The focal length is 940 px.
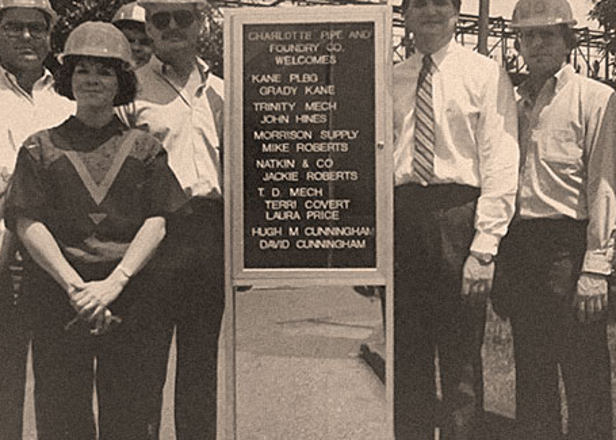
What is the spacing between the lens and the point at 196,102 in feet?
14.9

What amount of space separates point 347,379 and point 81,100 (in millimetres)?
4318

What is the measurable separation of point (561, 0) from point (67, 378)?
2.71 meters

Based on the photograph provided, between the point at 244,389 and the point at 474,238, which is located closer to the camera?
the point at 474,238

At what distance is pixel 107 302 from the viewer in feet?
12.5

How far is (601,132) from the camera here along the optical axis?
410 cm

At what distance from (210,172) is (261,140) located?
326mm

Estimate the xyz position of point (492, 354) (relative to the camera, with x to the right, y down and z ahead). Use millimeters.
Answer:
(1599, 1164, 8080)

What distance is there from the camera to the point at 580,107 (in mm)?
4153

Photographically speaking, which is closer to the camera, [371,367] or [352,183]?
[352,183]

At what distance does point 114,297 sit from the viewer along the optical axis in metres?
3.85

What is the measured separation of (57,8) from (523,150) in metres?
5.11

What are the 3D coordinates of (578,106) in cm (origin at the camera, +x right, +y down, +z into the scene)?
(120, -51, 415)

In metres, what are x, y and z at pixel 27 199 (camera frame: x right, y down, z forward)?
(-1.15, -0.08, 3.86)

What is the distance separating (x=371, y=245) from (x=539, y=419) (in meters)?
1.11

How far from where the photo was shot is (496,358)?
7.87m

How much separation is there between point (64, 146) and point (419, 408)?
79.4 inches

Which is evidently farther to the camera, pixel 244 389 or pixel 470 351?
pixel 244 389

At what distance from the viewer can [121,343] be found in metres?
3.98

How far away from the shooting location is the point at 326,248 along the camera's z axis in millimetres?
4353

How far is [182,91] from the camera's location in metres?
4.55
